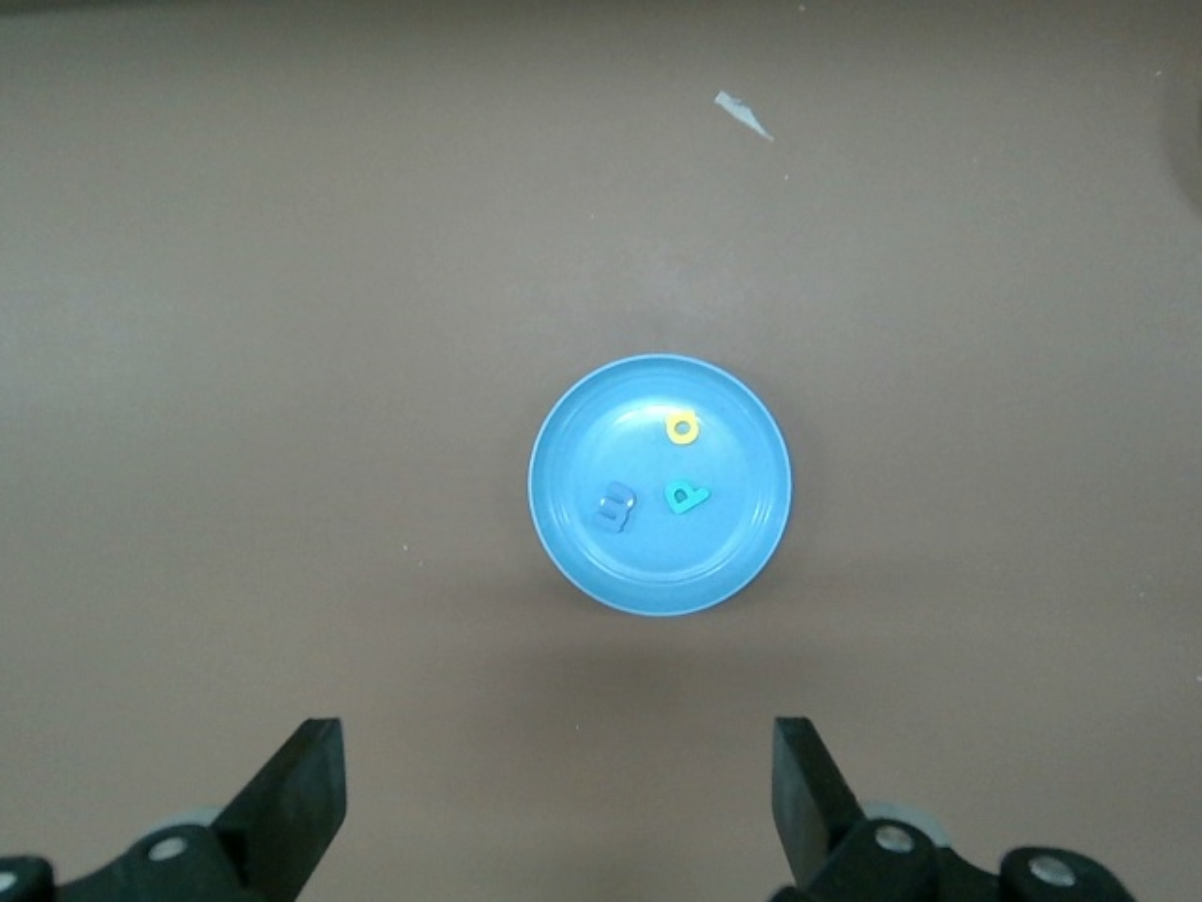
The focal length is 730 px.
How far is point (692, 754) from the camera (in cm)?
58.2
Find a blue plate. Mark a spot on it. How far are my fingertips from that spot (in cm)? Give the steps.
Where the fingertips would meet: at (561, 734), depth ≈ 16.4 cm
Blue plate: at (662, 483), depth ≈ 56.3 cm
Ahead = object depth - fingertip depth = 56.3 - 16.4 = 39.9 cm
Right of the fingertips ≈ 5.3 cm
Down from the fingertips ≈ -4.3 cm
Distance = sqrt(ahead^2 + right^2 + down^2) = sqrt(39.9^2 + 5.3^2 + (-4.3)^2) = 40.5 cm
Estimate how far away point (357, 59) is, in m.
0.572
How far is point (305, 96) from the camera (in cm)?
57.8
